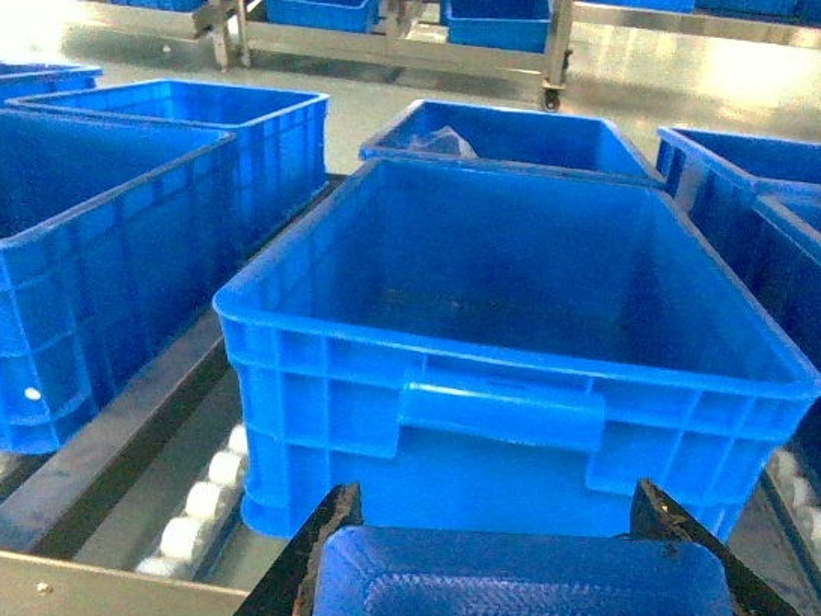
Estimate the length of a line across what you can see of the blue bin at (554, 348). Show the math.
Physical size ≈ 30.6 cm
Edges: (228, 347), (795, 349)
Apparent size = √((795 − 228)² + (349 − 347)²) = 567 px
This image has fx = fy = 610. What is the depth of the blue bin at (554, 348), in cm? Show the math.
Depth = focal length × physical size ÷ apparent size = 610 × 30.6 ÷ 567 = 32.9 cm
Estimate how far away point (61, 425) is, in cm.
43.9
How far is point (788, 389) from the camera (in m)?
0.295
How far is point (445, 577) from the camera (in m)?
0.064
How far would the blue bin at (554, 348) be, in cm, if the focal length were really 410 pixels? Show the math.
Depth = focal length × physical size ÷ apparent size = 410 × 30.6 ÷ 567 = 22.1 cm
